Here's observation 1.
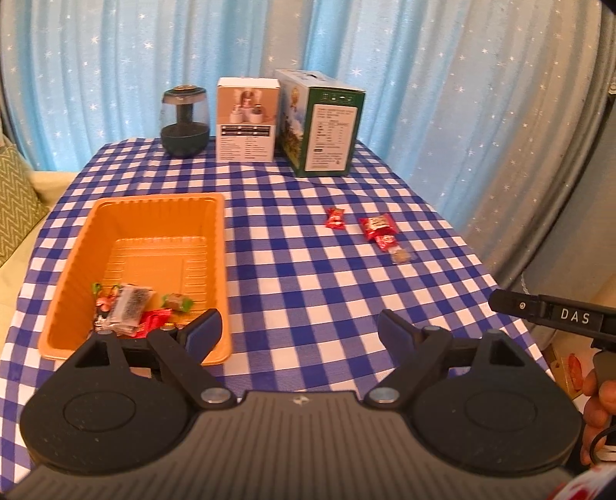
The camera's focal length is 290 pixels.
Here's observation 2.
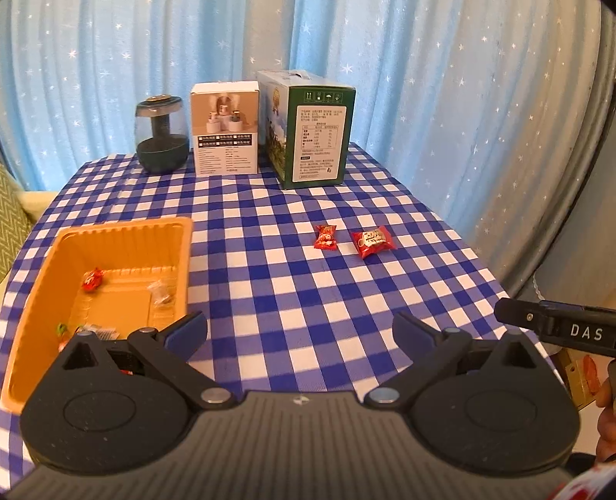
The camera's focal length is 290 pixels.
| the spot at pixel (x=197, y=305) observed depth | 33.0 cm. |
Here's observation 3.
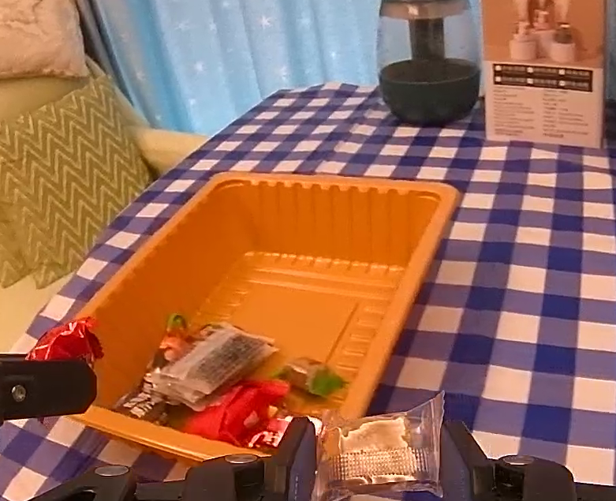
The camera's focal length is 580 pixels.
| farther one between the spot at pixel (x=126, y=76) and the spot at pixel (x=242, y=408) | The spot at pixel (x=126, y=76). |
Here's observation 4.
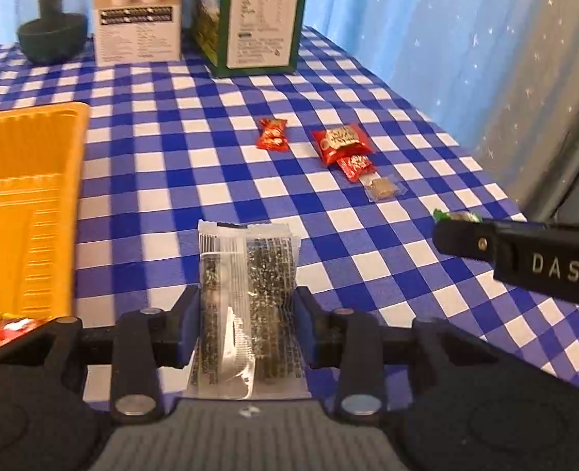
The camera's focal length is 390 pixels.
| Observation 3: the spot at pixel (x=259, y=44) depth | 118.2 cm. |
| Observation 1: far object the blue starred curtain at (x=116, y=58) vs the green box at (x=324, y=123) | The blue starred curtain. |
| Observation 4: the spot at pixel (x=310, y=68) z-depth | 56.9 cm. |
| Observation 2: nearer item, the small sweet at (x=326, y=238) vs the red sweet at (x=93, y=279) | The red sweet. |
